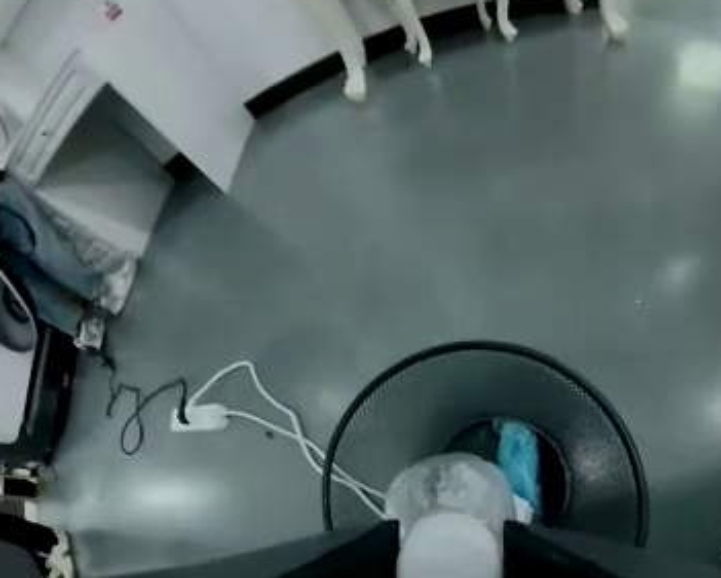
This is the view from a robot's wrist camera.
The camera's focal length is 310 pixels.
Q: Give me the range from the camera to the blue scrap at (516, 455).
A: 342 mm
Q: Of pixel (477, 235) and pixel (253, 169), which one is farther from the camera?
A: pixel (253, 169)
Q: Guess how far pixel (545, 256) is from the lens.
A: 504 mm
Q: Please estimate how far pixel (253, 169) lies from the blue scrap at (516, 455).
A: 1284 mm
Q: From this vantage point, how far off is pixel (261, 455)?
A: 593 mm
Q: Camera-wise, pixel (709, 243) or pixel (200, 400), which is closer?
A: pixel (709, 243)
Q: What's the straight distance from pixel (477, 235) over to pixel (549, 204)?
A: 161 mm
Q: How far from the camera would you say pixel (549, 204) is?
A: 554 mm
